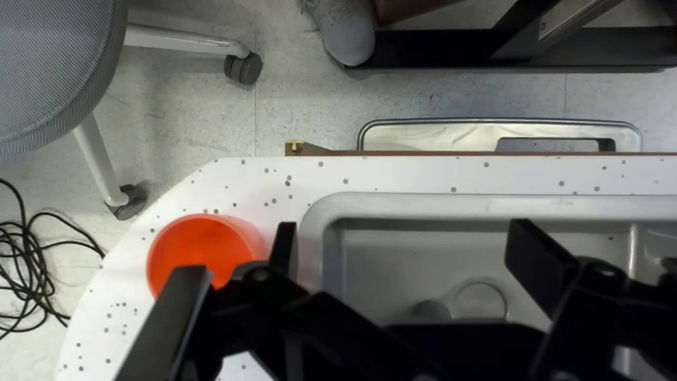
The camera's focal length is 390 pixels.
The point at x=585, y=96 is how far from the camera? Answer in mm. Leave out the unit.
728
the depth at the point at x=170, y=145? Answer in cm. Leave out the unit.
81.1
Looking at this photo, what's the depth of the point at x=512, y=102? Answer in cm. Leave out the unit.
73.7
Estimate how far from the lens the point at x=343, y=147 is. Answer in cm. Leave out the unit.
77.0
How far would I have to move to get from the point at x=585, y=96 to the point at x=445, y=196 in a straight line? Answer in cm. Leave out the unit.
66.8
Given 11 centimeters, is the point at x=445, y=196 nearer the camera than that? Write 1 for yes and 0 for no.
0
